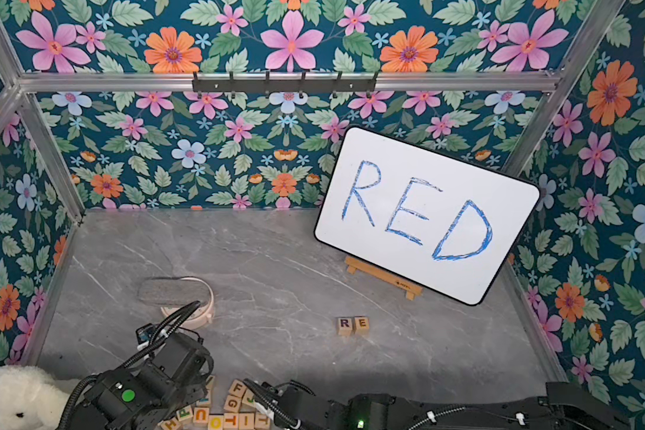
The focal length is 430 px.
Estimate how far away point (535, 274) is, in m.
1.078
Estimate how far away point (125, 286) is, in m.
1.072
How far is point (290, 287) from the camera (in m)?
1.070
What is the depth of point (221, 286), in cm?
107.1
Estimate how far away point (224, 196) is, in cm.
122.8
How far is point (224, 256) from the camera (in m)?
1.134
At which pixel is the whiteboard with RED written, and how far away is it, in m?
(448, 226), 0.936 m
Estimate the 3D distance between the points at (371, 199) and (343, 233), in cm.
10.9
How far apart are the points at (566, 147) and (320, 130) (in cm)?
55.3
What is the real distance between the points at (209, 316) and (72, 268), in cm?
40.3
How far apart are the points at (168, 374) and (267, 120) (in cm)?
68.7
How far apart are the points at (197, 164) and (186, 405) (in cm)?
66.0
